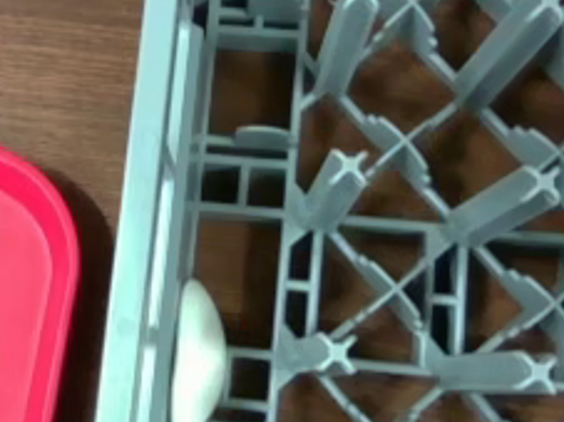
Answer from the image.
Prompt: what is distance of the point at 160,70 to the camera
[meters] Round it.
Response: It's 0.22 meters away.

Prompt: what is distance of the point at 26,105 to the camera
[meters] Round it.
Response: It's 0.32 meters away.

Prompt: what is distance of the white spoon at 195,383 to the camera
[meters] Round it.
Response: It's 0.26 meters away.

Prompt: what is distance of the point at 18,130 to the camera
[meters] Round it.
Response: It's 0.32 meters away.

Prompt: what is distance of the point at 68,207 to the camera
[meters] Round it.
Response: It's 0.32 meters away.

